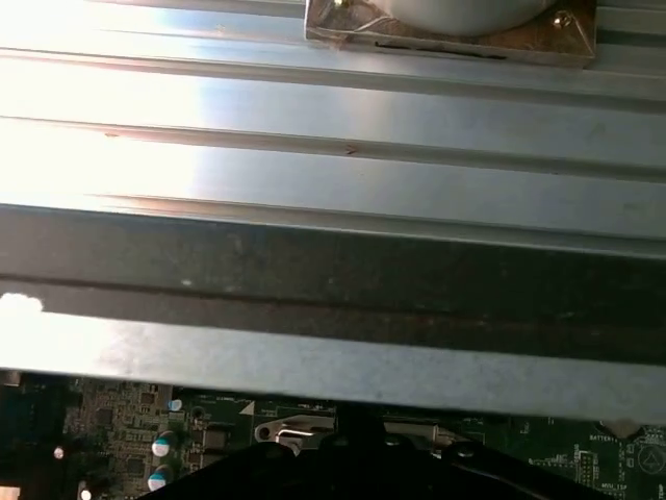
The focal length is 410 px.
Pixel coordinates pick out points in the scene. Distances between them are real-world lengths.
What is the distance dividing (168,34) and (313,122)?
9.8 centimetres

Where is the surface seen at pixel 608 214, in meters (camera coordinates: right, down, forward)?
(0.147, -0.021, 0.216)

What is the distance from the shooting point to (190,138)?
0.743ft

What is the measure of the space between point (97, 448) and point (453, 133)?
237 millimetres

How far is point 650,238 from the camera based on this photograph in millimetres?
213

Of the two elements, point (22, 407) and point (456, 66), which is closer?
point (22, 407)

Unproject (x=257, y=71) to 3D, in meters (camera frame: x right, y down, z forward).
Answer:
(-0.041, -0.103, 0.230)

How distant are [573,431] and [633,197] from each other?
0.415 ft

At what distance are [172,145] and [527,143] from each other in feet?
0.639

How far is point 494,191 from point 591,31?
0.335ft

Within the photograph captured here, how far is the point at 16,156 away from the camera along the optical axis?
22.4 cm

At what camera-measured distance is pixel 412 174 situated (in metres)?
0.224

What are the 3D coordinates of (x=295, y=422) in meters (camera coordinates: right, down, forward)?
(-0.016, 0.077, 0.188)

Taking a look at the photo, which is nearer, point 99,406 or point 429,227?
point 99,406

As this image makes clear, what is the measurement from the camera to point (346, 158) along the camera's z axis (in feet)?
0.739

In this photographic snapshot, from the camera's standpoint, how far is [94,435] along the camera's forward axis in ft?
0.618

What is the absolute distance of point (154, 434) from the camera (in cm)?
18.8

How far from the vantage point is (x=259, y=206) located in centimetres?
22.4

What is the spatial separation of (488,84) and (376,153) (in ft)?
0.245

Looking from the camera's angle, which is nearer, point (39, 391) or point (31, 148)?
point (39, 391)

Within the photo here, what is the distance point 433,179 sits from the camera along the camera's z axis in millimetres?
224
